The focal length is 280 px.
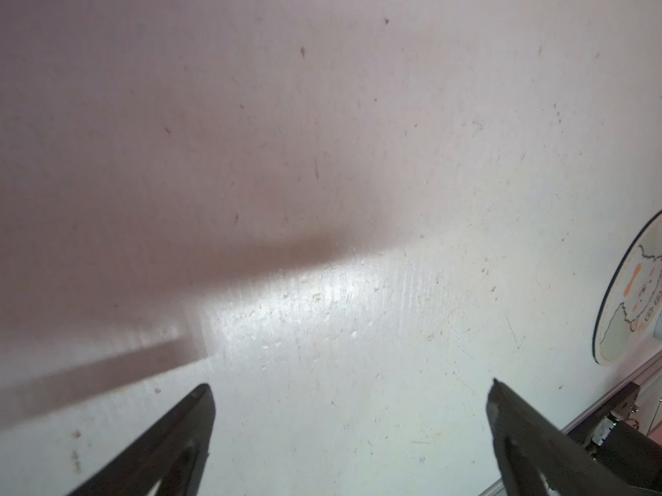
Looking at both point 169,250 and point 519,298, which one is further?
point 519,298

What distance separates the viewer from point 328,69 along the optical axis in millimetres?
98

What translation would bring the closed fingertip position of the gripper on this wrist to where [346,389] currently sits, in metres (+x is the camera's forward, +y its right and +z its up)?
(0.052, 0.003, -0.021)

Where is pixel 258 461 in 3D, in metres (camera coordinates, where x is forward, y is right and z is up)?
(0.136, -0.034, -0.096)

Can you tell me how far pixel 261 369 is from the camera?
12.3 cm

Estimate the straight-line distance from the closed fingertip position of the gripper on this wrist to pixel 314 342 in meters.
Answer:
0.038

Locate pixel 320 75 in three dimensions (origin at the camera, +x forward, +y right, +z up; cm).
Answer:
(9.8, -0.4, 5.7)

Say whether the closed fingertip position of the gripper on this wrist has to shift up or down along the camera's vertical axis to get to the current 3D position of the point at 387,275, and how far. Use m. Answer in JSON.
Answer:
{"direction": "up", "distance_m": 0.037}

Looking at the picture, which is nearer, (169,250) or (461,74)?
(169,250)

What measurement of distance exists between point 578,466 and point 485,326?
138 mm

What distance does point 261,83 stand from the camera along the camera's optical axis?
91mm

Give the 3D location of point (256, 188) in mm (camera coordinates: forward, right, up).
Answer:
(100, -26, 20)

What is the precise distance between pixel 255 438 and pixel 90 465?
5.9 cm

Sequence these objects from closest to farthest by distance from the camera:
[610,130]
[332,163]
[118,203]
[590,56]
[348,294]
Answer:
1. [118,203]
2. [332,163]
3. [348,294]
4. [590,56]
5. [610,130]

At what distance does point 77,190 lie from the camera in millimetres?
81

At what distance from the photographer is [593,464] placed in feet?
0.195

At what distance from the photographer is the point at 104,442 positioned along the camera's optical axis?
0.344 ft

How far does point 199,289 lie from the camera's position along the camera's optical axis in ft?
0.337

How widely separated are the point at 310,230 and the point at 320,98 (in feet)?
0.151

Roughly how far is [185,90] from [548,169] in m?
0.198

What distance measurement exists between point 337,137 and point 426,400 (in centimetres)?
16.6

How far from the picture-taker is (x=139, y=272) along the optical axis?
0.307 ft

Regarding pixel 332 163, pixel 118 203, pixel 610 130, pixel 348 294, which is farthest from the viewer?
pixel 610 130

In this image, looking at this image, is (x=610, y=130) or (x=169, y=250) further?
(x=610, y=130)

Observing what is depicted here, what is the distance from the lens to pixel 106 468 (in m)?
0.065

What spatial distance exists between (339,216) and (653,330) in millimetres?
525

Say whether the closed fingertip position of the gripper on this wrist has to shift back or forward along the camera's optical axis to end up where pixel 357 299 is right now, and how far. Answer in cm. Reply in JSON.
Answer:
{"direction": "forward", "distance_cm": 3.8}
